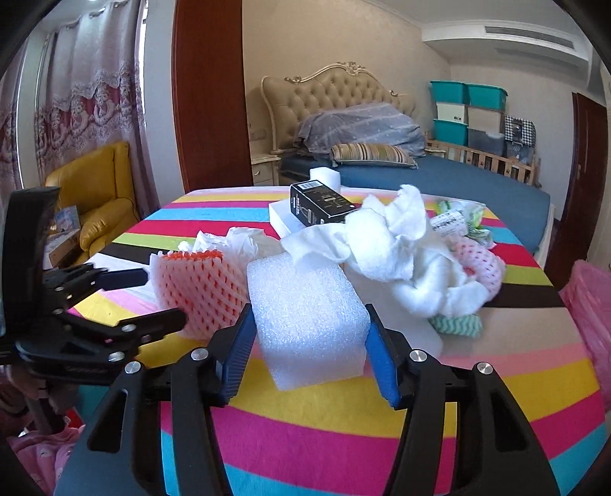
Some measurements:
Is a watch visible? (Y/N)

N.

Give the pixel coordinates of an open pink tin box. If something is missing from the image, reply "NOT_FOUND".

NOT_FOUND

Give a pixel on a bed, and its distance along the optical axis in metres. If something is missing from the image, reply "NOT_FOUND".

(439, 183), 1.07 m

Point to a white foam block, then give the depth in metres. If something is missing from the image, reply "NOT_FOUND".

(309, 317), 0.10 m

Find the black box. Give the pixel, then the depth in metres. If something is missing from the image, reply "NOT_FOUND".

(321, 202), 0.25 m

